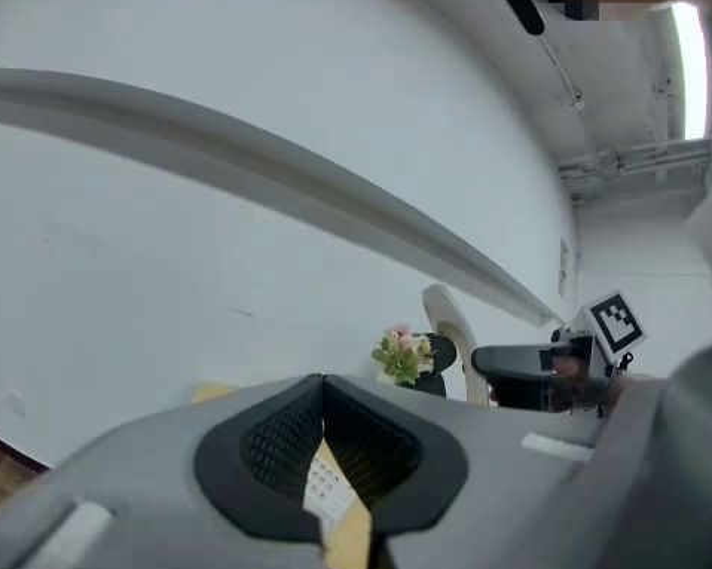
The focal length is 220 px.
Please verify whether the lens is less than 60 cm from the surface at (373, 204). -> nope
